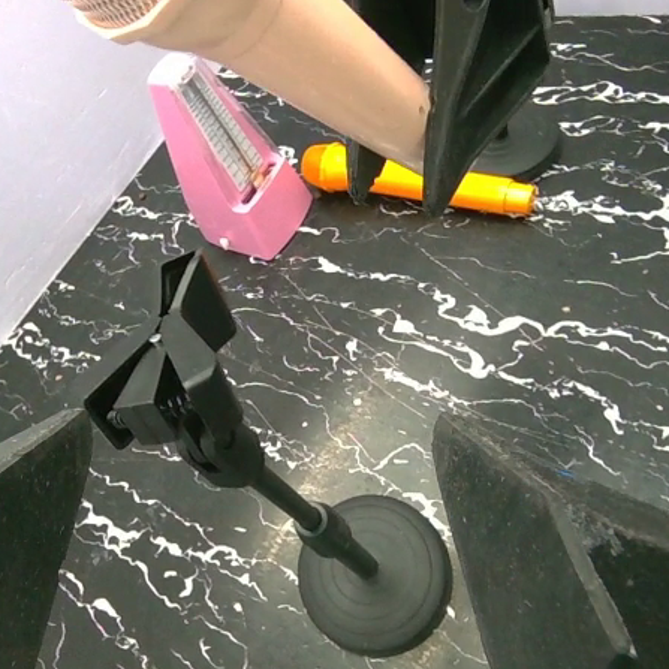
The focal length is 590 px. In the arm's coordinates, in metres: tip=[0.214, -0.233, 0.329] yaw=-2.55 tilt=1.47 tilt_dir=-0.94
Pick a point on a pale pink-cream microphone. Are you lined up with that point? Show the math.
Pale pink-cream microphone: at (298, 44)
Where the gripper would land if lowered straight down: (425, 622)
Error right in the picture ≈ 0.025 m (measured in the arm's xy plane; from this camera angle, the point appears left of the landing spot)
Error up in the picture ≈ 0.095 m
Picture right, in the arm's axes = (cos(yaw), sin(yaw)) = (cos(-2.55), sin(-2.55)) = (-0.830, -0.558)
Picture up, in the arm's axes = (-sin(yaw), cos(yaw)) = (0.558, -0.830)
Move = error right * picture right + error up * picture up = 0.025 * (-0.830, -0.558) + 0.095 * (0.558, -0.830) = (0.032, -0.093) m
Goal = tip + move = (0.214, -0.233) + (0.032, -0.093) = (0.246, -0.326) m
Distance to move = sqrt(0.032^2 + (-0.093)^2) = 0.098 m
Lined up (within 0.02 m)? 0.098 >= 0.02, so no
